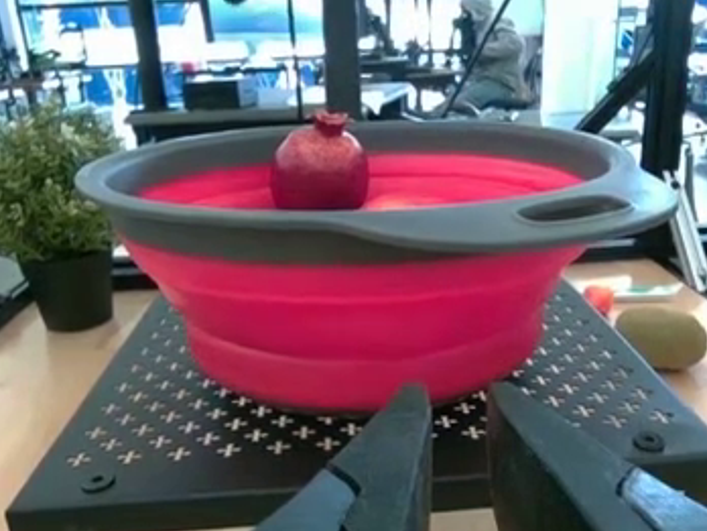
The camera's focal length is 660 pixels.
<question>Guess how far the surface at (68, 66) is from the lens. (Unit: centimetres) Tell me briefly.</question>
<answer>It's 505.8 centimetres away.</answer>
<question>Out of the surface at (387, 523) and the surface at (210, 194), which is closer in? Tell me briefly.</question>
<answer>The surface at (387, 523) is closer.</answer>
<question>Give the depth of the surface at (332, 440) relative to the camera. (Unit: centimetres) Tell me briefly.</question>
<answer>That's 22.0 centimetres.</answer>
<question>Depth check: which is nearer the camera, the surface at (504, 157) or the surface at (362, 485)? Tell me briefly.</question>
<answer>The surface at (362, 485) is the nearer one.</answer>
<question>Camera-to-surface at (181, 505) range? (Unit: centimetres) Tell me briefly.</question>
<answer>19.7 centimetres from the camera.</answer>
